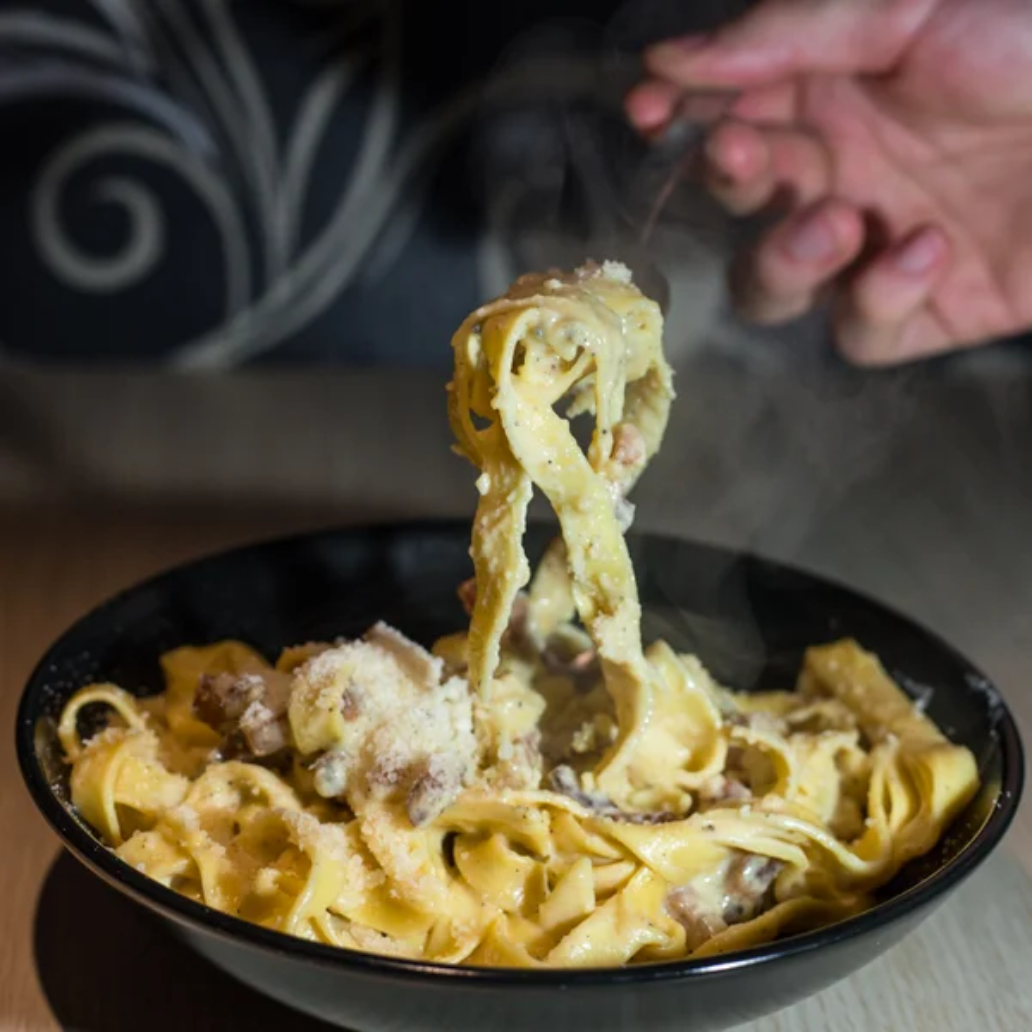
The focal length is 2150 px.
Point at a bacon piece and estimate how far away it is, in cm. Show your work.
Position in the image: (246, 709)
Opposite edges: (198, 687), (288, 733)
Apparent size = √((288 - 198)² + (733 - 687)²) = 101 px
True size ≈ 2.3 cm
Depth = focal length × true size / apparent size = 2150 × 2.3 / 101 = 49.0 cm
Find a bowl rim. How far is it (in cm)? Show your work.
Position in the image: (470, 972)
Opposite edges: (30, 786), (1007, 828)
Apparent size = √((1007 - 30)² + (828 - 786)²) = 978 px
True size ≈ 19.3 cm
Depth = focal length × true size / apparent size = 2150 × 19.3 / 978 = 42.4 cm
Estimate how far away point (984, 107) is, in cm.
65.9
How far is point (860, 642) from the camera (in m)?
0.56
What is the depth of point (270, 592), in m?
0.58
